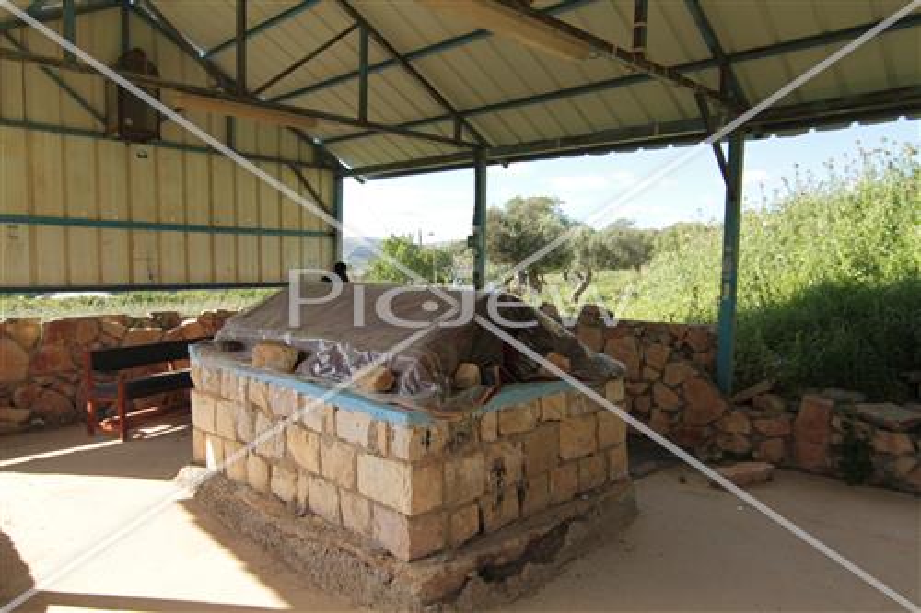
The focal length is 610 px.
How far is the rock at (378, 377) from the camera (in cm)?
352.0
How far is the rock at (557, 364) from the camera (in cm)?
412.9
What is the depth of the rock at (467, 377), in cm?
361.3
